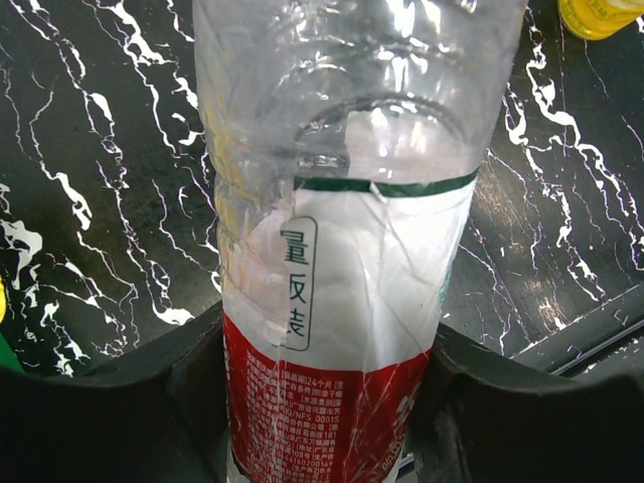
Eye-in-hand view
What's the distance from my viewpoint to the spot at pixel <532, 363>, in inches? 14.2
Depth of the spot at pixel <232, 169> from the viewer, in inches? 2.8
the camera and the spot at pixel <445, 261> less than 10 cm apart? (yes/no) Yes
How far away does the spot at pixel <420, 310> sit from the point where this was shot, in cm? 7.7
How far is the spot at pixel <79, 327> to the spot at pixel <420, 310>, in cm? 33.9
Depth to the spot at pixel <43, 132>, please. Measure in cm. 32.5
